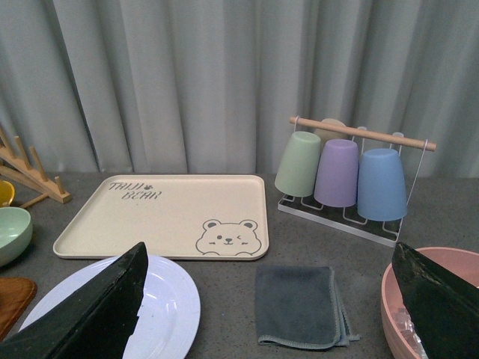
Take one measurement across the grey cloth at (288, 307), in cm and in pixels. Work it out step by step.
Real size ≈ 12.3 cm
Opposite edges: (254, 307), (343, 307)
Apparent size = 343 - 254 = 89 px
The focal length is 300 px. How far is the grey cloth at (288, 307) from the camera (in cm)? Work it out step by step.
Depth = focal length · real size / apparent size = 300 · 12.3 / 89 = 41.5 cm
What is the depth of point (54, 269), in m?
0.49
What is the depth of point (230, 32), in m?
0.59
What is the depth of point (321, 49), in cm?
64.9
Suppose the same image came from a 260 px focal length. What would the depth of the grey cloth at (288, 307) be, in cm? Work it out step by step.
Depth = focal length · real size / apparent size = 260 · 12.3 / 89 = 35.9 cm
